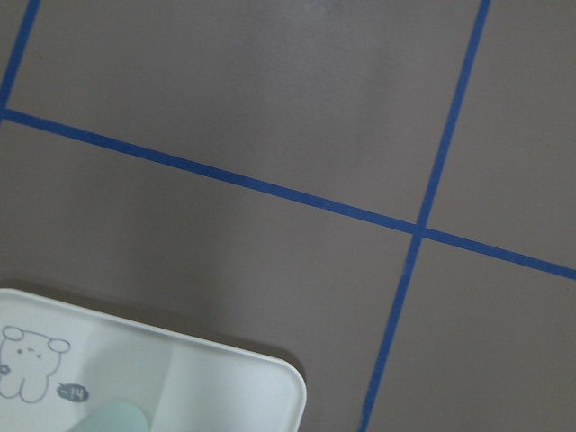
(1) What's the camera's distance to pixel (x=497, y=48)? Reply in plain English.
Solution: That's 397 millimeters.
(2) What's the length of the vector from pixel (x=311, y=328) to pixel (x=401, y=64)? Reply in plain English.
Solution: roughly 264 millimeters
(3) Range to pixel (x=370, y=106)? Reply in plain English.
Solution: Roughly 392 millimeters.
